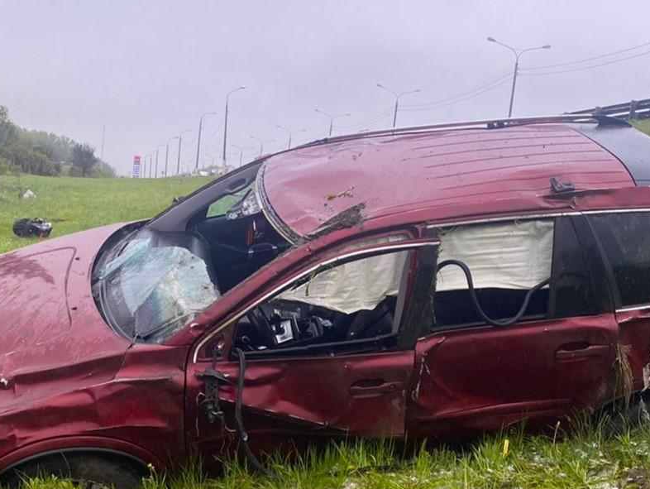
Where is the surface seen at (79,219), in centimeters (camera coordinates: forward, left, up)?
(2418, 769, 72)

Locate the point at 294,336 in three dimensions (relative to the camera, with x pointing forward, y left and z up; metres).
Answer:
(3.92, 0.16, -0.48)

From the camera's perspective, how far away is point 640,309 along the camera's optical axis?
4.15 meters

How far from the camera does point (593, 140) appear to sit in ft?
16.1

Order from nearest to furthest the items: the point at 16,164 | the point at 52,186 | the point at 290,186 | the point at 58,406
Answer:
the point at 58,406
the point at 290,186
the point at 52,186
the point at 16,164

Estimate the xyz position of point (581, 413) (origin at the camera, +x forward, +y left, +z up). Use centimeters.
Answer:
(421, -144, -95)

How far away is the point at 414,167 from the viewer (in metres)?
4.53

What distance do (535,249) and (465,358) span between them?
27.6 inches

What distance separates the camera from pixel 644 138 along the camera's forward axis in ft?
16.9

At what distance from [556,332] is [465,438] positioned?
0.76 meters

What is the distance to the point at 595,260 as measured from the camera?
4127 mm

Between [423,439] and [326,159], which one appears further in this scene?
[326,159]

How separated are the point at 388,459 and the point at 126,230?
2695 mm

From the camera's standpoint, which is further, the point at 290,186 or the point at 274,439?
the point at 290,186

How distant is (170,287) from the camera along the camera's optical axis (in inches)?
171

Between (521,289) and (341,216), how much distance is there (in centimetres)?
103

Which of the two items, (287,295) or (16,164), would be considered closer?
(287,295)

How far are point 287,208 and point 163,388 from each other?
128cm

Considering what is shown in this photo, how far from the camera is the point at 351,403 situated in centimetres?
387

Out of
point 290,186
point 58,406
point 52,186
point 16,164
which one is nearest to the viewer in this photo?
point 58,406

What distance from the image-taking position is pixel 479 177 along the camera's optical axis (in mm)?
4317

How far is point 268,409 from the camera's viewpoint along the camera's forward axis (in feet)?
12.4

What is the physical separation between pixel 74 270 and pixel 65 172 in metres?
71.2
